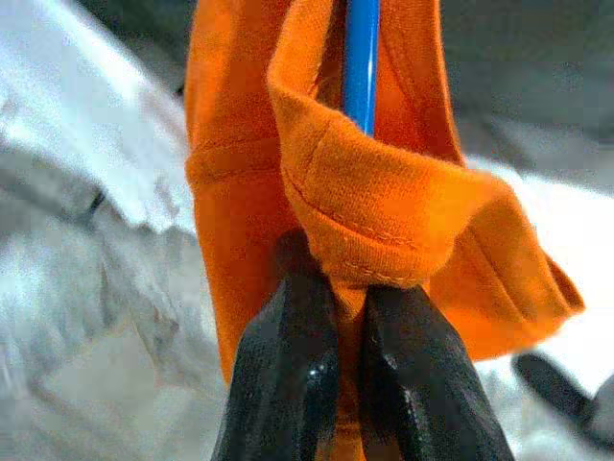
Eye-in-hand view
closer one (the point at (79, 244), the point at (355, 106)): The point at (355, 106)
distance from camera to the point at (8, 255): 39 inches
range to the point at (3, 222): 42 inches
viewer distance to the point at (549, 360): 27 inches
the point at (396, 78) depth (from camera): 4 inches
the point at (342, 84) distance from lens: 3 inches
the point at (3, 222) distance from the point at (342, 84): 51 inches
